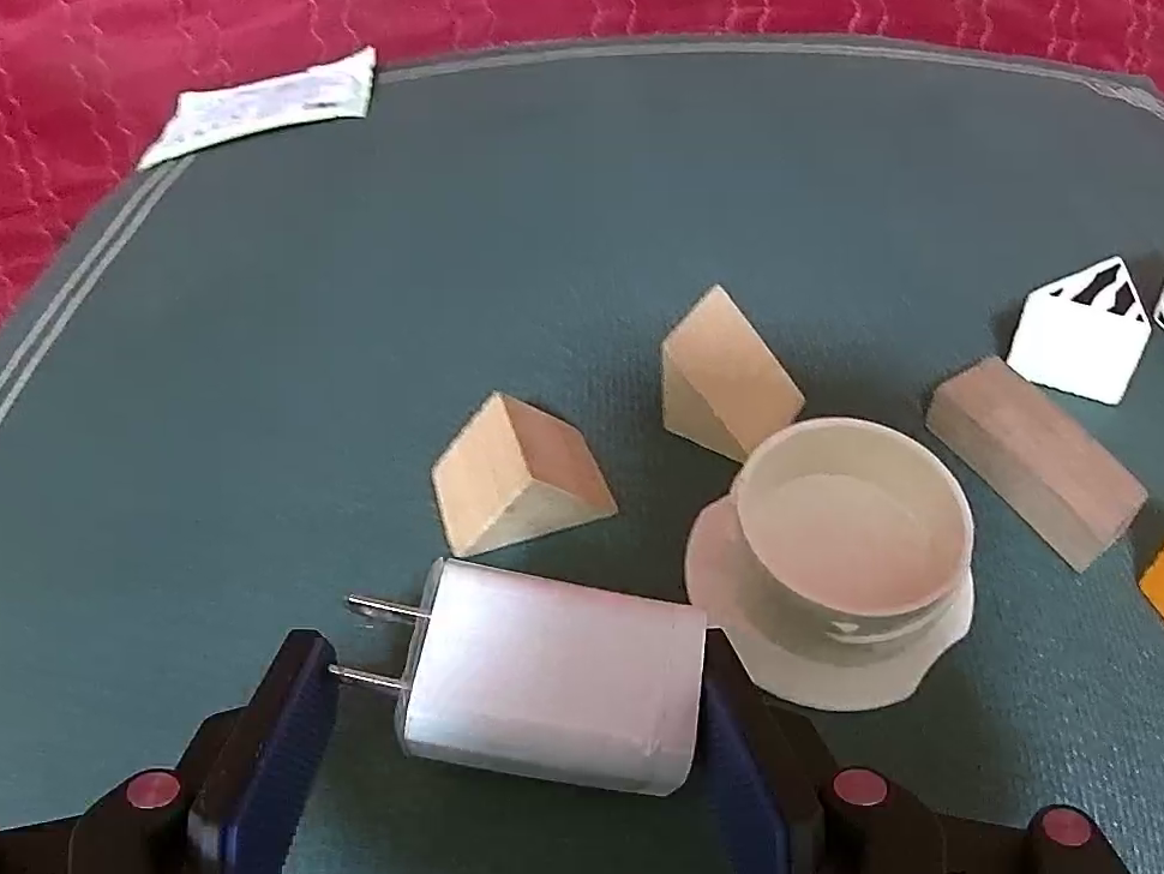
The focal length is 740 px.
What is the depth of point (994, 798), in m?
0.11
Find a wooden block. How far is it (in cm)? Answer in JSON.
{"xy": [1037, 459], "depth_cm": 14.7}
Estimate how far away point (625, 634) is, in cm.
10.9
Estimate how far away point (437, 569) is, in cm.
11.7
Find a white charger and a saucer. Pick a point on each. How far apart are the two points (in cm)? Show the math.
White charger: at (531, 676), depth ≈ 10.5 cm
Saucer: at (823, 670), depth ≈ 13.3 cm
Offset in the image plane ≈ 5.9 cm
Depth offset = 13.3 − 10.5 = 2.8 cm
Straight-line distance = √(offset in the image plane² + depth offset²) = √(5.9² + 2.8²) = 6.5 cm
